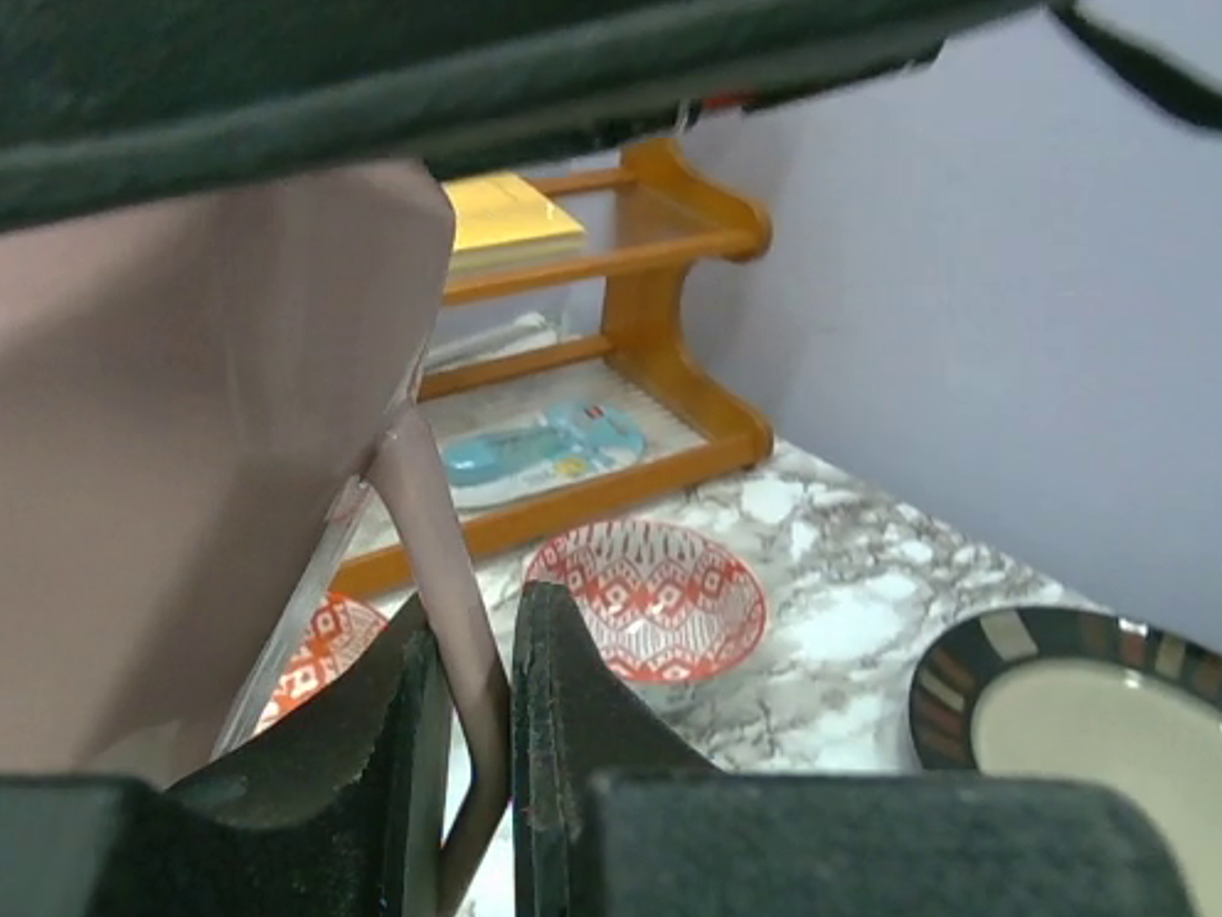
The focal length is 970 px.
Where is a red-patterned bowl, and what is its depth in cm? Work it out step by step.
Pixel: (671, 607)
Edge pixels: (592, 525), (727, 668)
Size in pixels = √((727 - 592)² + (668 - 525)²) = 197 px
Real size ≈ 10.3 cm
Distance from the camera = focal length · real size / size in pixels = 970 · 10.3 / 197 = 50.7 cm
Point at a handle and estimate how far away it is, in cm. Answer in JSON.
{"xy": [405, 474], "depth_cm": 11.1}
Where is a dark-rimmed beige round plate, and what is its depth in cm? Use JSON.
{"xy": [1023, 693], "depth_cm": 50.0}
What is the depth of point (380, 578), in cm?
53.1
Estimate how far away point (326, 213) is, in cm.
9.3
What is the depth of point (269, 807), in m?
0.068
